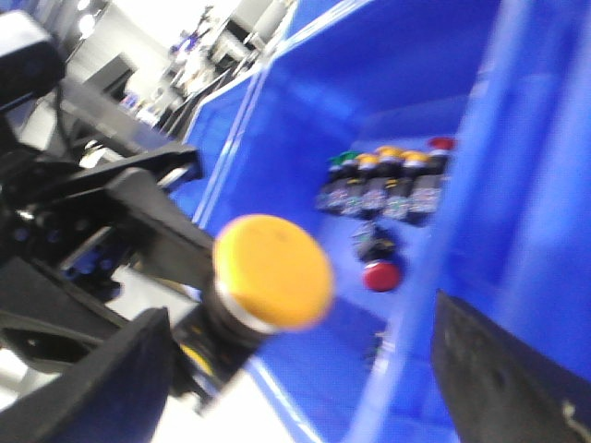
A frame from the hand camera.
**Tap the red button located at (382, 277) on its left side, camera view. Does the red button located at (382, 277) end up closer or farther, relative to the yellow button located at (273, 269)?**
farther

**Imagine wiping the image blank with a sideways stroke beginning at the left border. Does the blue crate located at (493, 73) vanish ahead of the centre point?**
no

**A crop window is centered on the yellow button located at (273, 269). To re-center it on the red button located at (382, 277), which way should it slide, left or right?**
right

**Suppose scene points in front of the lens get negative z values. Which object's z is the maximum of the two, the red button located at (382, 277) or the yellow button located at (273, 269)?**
the yellow button

